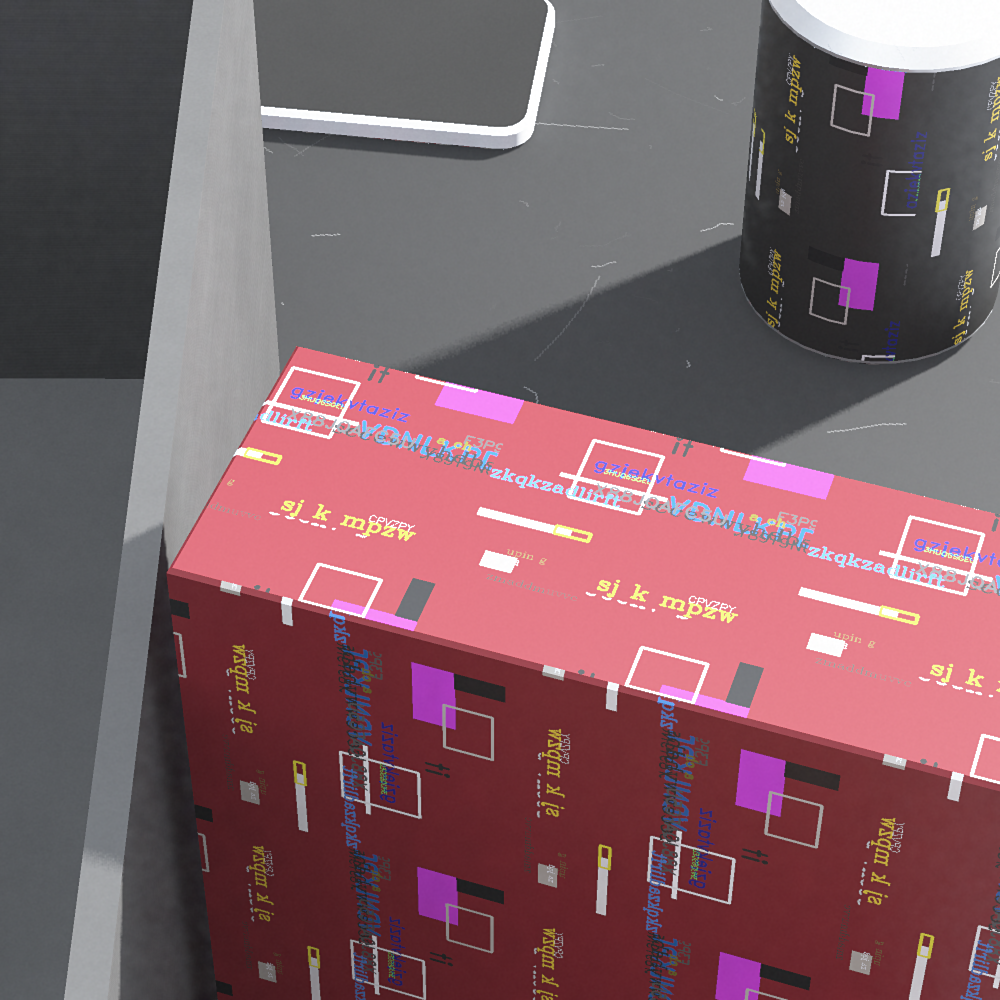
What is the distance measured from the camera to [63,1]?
690mm

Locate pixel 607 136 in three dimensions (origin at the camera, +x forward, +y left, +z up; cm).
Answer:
(86.1, -3.3, 11.1)

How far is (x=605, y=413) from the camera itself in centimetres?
77.7

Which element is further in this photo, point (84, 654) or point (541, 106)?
point (541, 106)

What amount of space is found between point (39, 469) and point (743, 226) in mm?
208

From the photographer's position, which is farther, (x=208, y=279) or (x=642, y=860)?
(x=208, y=279)

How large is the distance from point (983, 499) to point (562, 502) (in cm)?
30.0

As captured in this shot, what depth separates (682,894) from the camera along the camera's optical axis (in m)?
0.484

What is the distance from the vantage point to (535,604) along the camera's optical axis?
1.520 feet

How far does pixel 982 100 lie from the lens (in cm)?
72.5

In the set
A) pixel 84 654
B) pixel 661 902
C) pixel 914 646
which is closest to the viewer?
pixel 914 646

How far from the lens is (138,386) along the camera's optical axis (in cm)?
78.0

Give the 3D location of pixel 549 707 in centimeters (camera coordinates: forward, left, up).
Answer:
(46.0, -0.8, -3.4)

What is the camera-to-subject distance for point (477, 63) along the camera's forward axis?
0.872 metres

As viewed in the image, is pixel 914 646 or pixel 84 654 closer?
pixel 914 646

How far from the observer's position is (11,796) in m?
0.681

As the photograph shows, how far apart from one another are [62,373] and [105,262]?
0.144ft

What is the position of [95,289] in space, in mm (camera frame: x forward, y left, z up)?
(758, 109, 56)

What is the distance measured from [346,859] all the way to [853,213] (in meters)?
0.303

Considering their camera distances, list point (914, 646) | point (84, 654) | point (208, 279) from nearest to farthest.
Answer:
point (914, 646) → point (208, 279) → point (84, 654)

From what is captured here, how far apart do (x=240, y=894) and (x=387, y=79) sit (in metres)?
0.394

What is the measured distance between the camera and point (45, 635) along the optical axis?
0.716 metres

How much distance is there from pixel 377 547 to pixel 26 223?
0.299 meters
